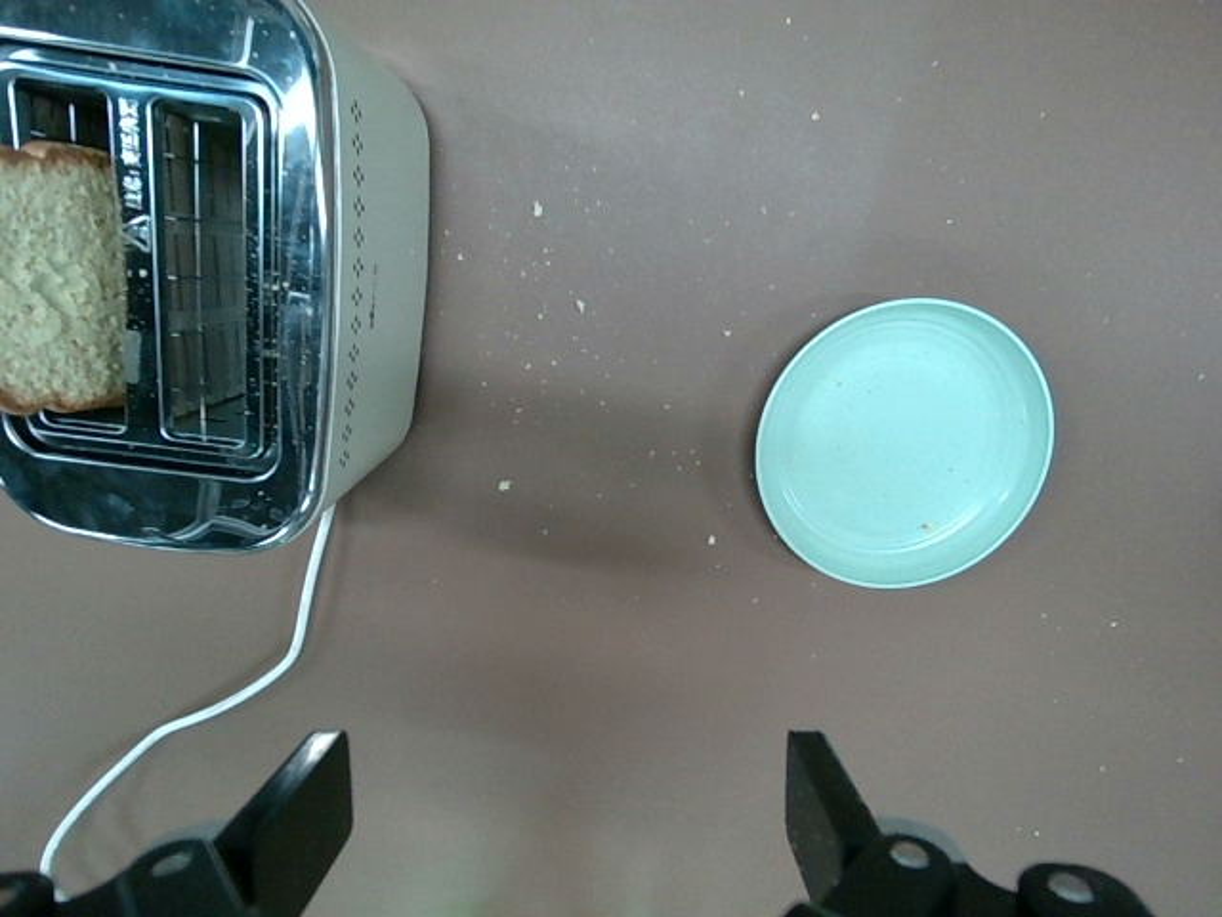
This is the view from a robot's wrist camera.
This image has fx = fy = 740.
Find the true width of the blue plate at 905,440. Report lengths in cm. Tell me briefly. That'd be about 19.7 centimetres.
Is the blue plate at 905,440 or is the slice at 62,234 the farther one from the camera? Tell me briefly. the blue plate
